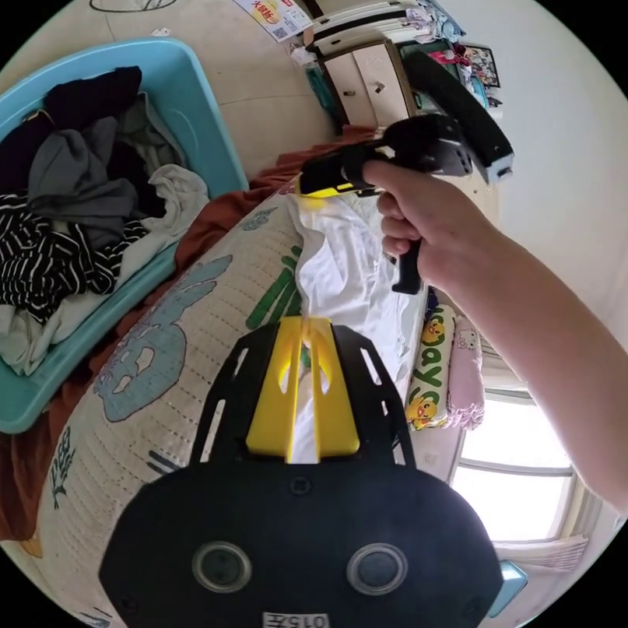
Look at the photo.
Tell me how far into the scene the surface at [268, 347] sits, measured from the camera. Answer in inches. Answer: approx. 3.9 inches
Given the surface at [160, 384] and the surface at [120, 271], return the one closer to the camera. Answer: the surface at [160, 384]
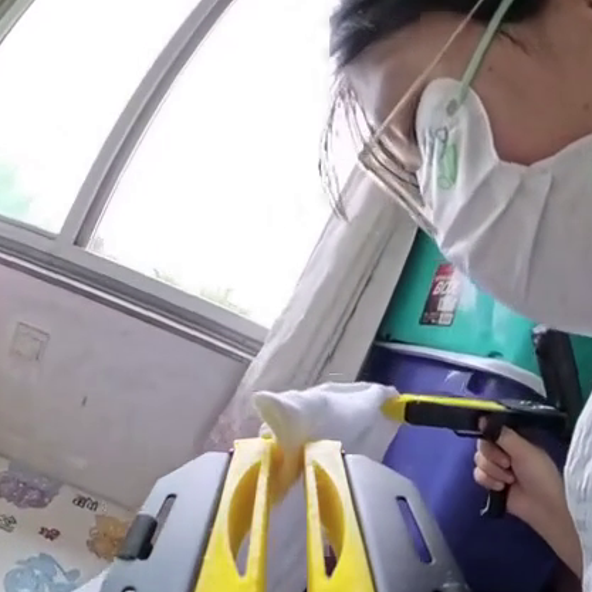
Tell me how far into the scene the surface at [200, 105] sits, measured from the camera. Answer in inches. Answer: approx. 51.2 inches
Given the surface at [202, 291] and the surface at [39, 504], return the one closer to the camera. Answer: the surface at [39, 504]
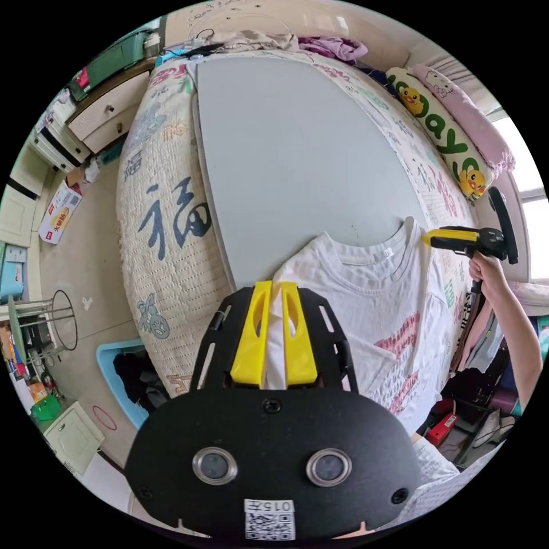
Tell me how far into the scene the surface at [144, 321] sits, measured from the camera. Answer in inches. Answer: approx. 7.6 inches
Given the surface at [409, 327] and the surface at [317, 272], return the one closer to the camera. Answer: the surface at [317, 272]
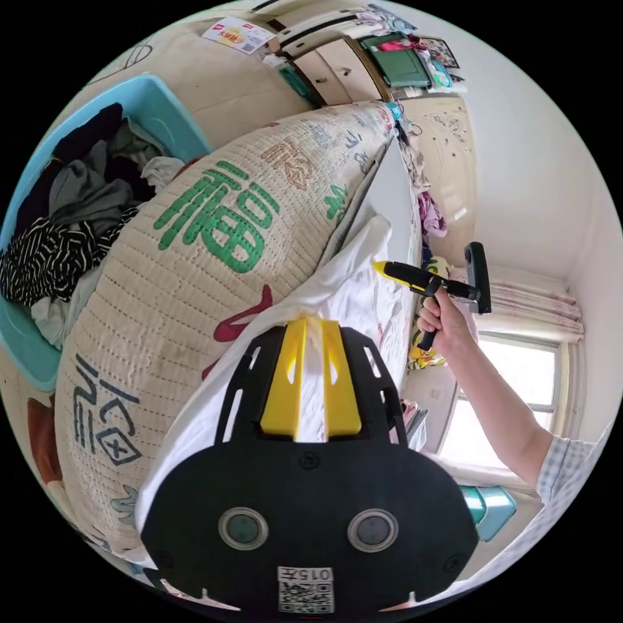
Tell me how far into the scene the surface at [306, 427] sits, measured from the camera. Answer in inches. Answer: approx. 8.9 inches
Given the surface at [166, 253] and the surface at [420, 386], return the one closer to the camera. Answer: the surface at [166, 253]
